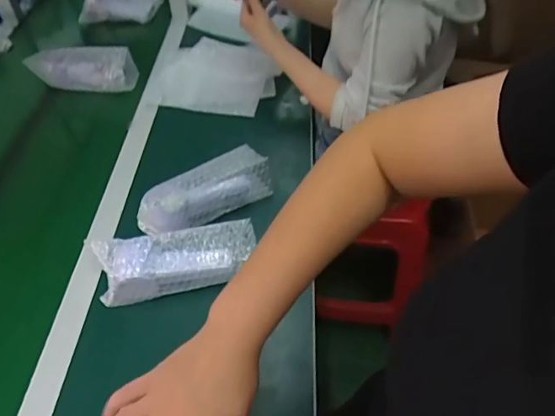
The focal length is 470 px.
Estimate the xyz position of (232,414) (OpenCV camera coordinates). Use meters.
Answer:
(-0.033, 0.150, 0.341)

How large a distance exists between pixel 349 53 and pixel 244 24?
0.237 m

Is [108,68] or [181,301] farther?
[108,68]

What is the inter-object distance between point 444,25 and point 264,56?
0.344 metres

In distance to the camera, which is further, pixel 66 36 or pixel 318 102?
pixel 66 36

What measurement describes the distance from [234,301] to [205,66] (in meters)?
0.719

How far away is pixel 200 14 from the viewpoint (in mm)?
1186

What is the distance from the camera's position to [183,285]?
1.985 ft

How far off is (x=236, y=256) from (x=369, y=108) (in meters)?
0.357

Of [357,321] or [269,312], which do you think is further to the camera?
[357,321]

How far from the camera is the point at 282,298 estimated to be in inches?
14.78

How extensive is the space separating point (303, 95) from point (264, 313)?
605 millimetres

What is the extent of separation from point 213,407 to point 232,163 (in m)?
0.421

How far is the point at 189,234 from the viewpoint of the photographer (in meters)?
0.606

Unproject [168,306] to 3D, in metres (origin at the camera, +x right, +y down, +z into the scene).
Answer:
(-0.142, 0.128, 0.608)

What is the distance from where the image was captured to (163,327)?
599mm

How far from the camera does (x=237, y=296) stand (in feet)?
1.200

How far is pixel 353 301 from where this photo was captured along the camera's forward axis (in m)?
1.250

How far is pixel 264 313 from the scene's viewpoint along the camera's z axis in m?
0.368

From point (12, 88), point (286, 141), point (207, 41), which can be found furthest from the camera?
point (12, 88)

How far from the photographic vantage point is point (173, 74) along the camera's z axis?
946mm

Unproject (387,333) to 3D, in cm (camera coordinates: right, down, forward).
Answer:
(29.6, 33.9, 129.5)

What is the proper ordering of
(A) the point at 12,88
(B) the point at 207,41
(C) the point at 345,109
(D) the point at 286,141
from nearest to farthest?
1. (C) the point at 345,109
2. (D) the point at 286,141
3. (B) the point at 207,41
4. (A) the point at 12,88
